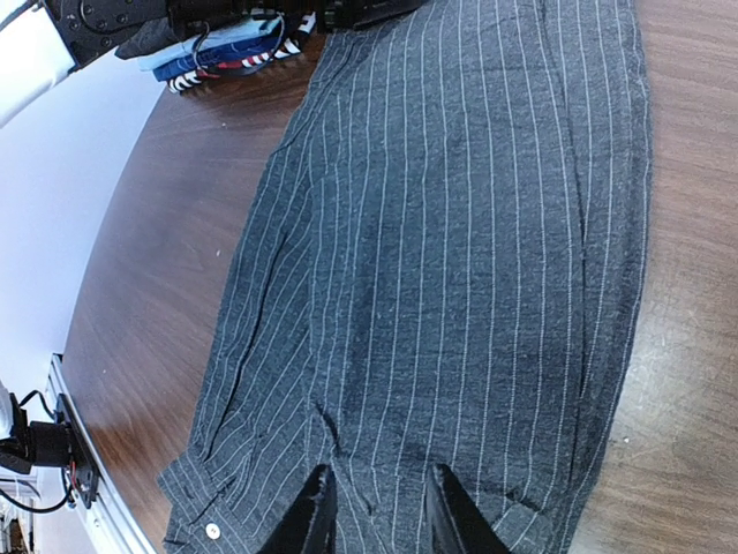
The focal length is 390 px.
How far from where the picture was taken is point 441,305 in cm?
18.2

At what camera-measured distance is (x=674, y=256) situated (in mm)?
139

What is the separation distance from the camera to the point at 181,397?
0.284 metres

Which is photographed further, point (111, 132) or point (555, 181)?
point (111, 132)

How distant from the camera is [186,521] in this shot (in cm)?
23.1

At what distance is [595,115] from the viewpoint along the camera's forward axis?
0.161 meters

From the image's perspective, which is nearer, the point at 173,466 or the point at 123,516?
the point at 173,466

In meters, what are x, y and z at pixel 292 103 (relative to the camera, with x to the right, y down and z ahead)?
(-0.070, -0.146, 0.308)

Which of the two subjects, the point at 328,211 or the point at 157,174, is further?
the point at 157,174

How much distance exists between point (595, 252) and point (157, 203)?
0.431 metres

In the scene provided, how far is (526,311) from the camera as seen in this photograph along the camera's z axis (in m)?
0.161

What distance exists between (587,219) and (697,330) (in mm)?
71

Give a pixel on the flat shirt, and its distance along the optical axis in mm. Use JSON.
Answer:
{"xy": [461, 231], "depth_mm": 184}

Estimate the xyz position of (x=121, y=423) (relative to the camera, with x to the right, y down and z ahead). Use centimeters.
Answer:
(-26.7, 15.6, 33.3)

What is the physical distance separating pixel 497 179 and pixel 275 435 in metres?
0.188

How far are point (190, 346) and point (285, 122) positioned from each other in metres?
0.200

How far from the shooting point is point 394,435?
0.176 meters

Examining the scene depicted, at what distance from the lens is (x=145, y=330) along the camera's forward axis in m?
0.340
